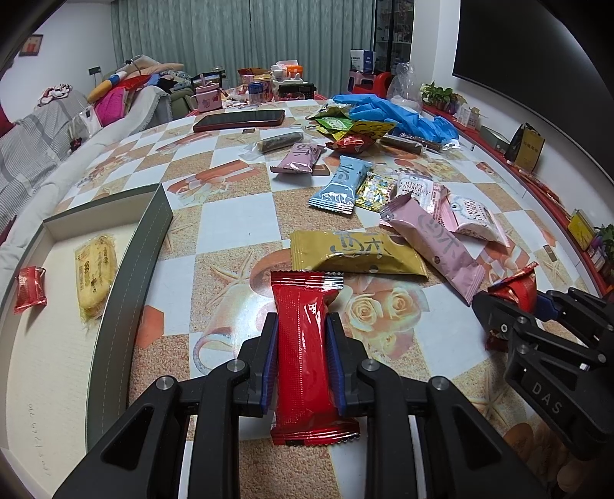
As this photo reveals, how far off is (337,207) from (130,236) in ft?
0.610

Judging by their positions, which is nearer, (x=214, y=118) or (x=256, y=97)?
(x=214, y=118)

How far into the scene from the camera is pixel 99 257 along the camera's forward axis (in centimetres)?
13.6

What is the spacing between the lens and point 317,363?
3.79 inches

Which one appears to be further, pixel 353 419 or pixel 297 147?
pixel 297 147

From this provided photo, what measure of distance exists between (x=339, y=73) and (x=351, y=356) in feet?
11.087

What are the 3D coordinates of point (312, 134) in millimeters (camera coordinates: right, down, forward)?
(17, -185, 306)

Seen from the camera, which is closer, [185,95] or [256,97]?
[256,97]

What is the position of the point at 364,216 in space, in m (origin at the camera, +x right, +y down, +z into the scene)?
(0.052, -0.038, 0.187)

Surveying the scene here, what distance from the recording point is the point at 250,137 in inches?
11.89

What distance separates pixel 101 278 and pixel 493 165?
182.6 cm

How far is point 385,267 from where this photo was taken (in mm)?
143

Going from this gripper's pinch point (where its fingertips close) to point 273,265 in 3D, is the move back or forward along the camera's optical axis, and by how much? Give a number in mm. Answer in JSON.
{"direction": "forward", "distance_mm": 24}

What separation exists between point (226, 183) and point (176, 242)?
0.084 meters

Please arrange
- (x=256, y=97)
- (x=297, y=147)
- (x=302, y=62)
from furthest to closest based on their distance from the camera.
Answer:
(x=302, y=62)
(x=256, y=97)
(x=297, y=147)

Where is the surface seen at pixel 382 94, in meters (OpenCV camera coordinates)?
(0.789, -1.639, 1.775)

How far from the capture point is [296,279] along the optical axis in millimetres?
128

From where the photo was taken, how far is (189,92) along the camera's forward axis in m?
1.625

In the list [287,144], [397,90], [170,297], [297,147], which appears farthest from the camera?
[397,90]

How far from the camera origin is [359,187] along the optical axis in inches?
7.93

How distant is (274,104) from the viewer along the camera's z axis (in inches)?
16.20

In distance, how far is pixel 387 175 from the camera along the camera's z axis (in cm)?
23.1

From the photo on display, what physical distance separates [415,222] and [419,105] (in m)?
2.186

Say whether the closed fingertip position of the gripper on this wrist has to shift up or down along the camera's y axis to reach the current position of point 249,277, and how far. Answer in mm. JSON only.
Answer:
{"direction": "up", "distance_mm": 25}

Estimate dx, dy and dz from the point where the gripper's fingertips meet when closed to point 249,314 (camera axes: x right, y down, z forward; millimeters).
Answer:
(-30, -5, 1)

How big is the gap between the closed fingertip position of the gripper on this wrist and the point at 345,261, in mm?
46

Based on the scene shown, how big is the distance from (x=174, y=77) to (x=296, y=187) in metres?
2.545
